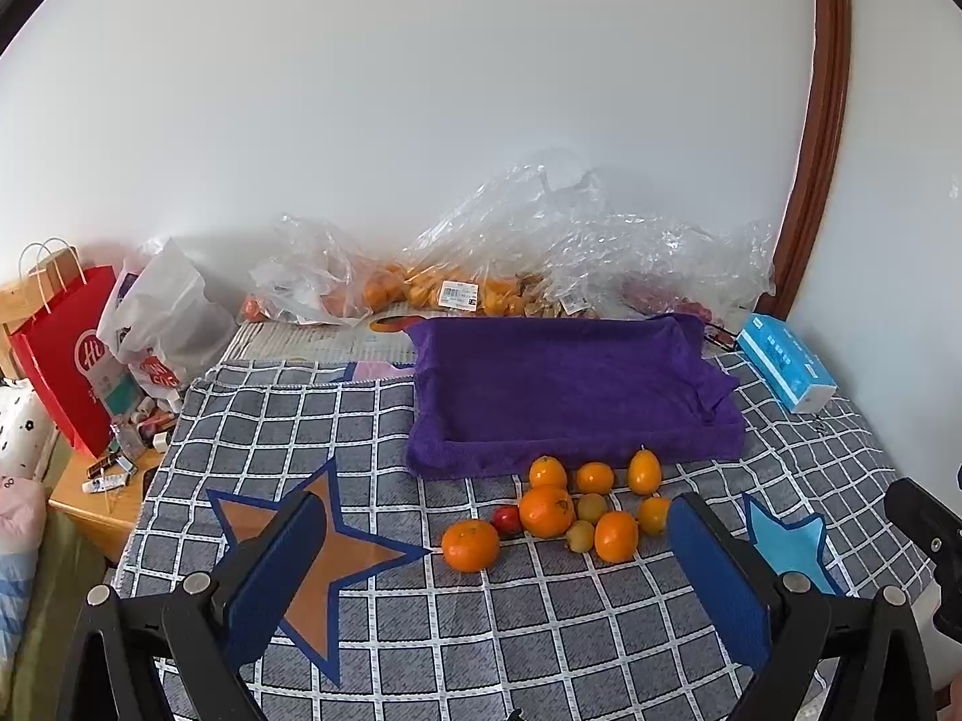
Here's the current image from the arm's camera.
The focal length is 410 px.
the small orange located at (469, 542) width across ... 4 centimeters
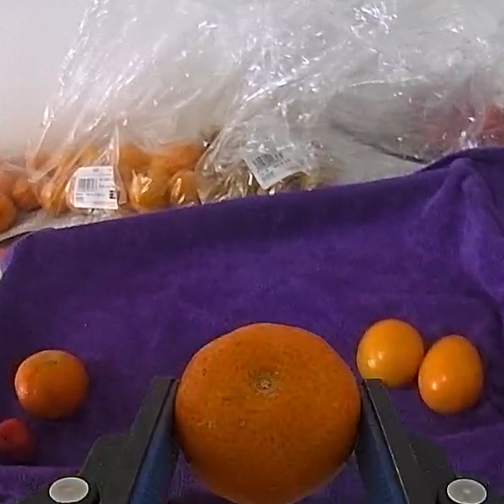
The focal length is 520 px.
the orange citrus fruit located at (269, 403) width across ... 4 centimeters
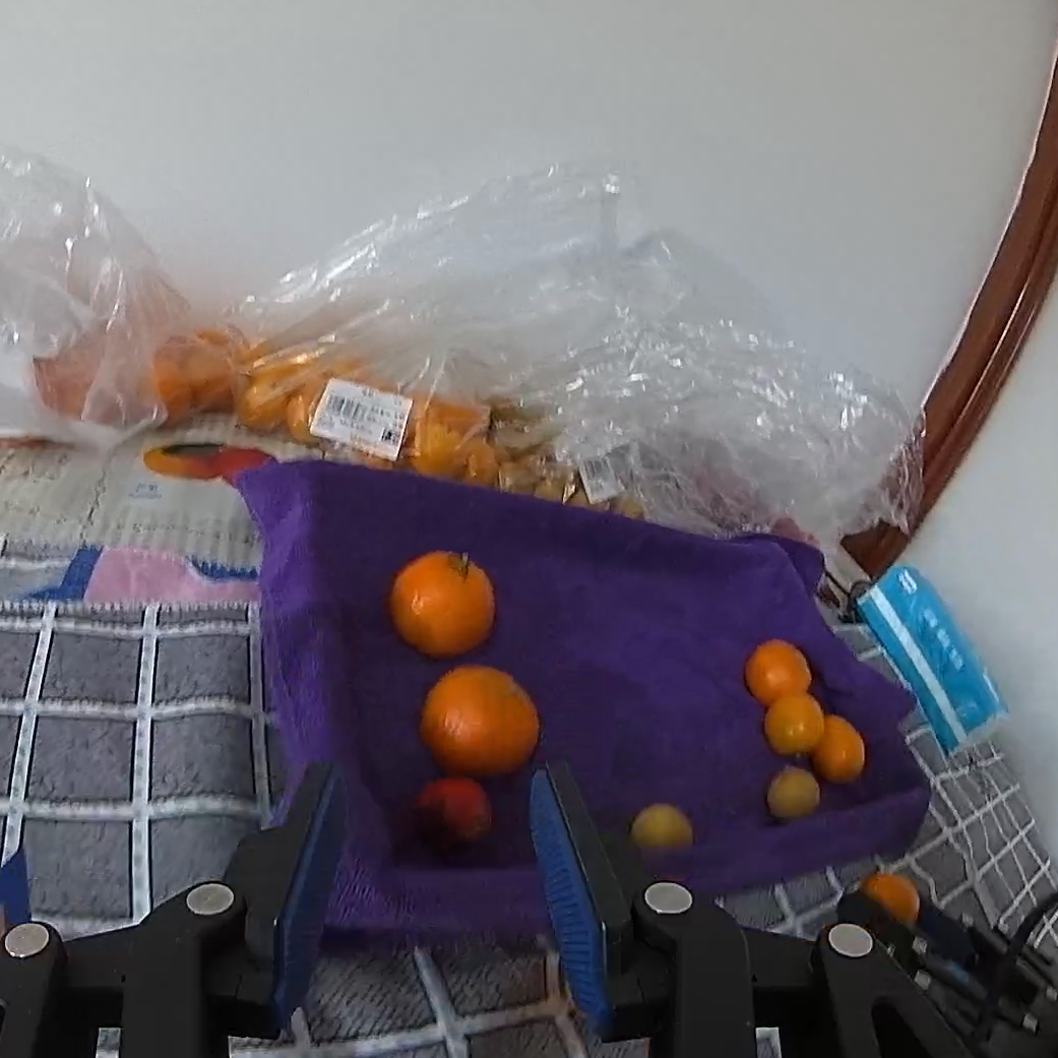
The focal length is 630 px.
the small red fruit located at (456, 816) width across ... 2 centimeters
